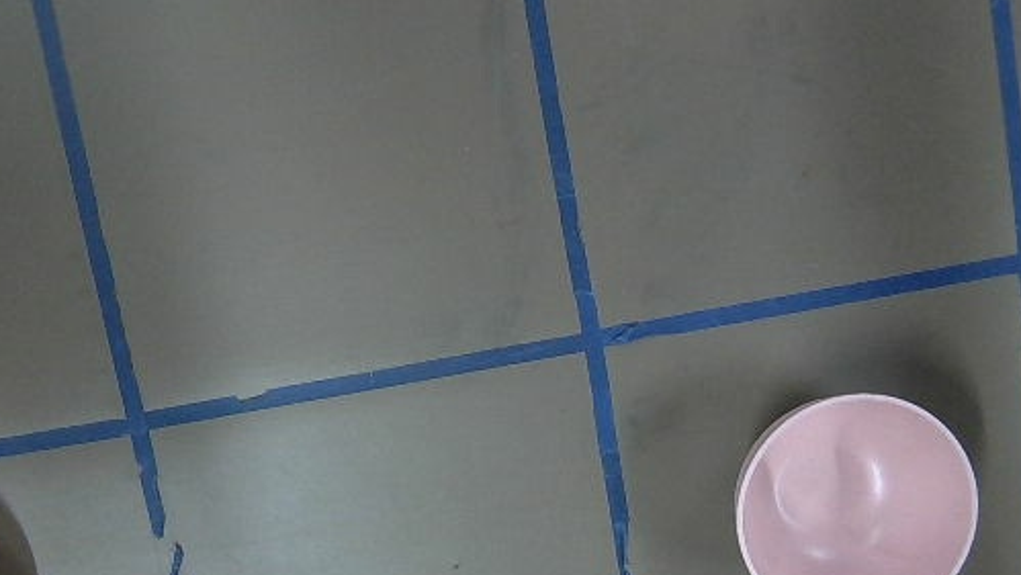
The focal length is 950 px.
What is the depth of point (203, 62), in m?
0.478
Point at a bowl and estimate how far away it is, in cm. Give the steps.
Location: (858, 490)
Opposite edges: (736, 520), (977, 504)
Size in pixels = √((977 − 736)² + (520 − 504)²) = 242 px
True size ≈ 11.9 cm
Distance = focal length × true size ÷ size in pixels = 950 × 11.9 ÷ 242 = 46.7 cm
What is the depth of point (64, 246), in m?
0.488
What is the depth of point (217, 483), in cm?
50.8
